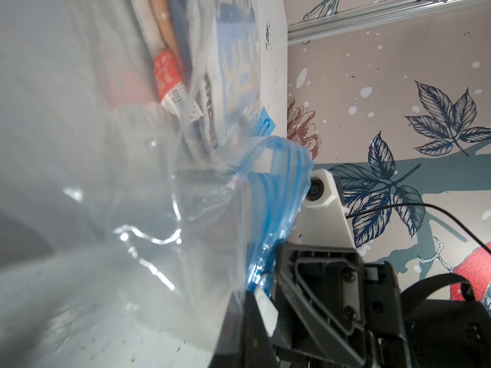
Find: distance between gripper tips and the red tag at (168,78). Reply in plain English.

Right now, the red tag at (168,78) is 11.1 centimeters from the gripper tips.

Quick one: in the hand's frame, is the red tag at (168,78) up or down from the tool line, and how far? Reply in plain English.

The up/down move of the end effector in its own frame that lines it up with the red tag at (168,78) is 8.4 centimeters up.

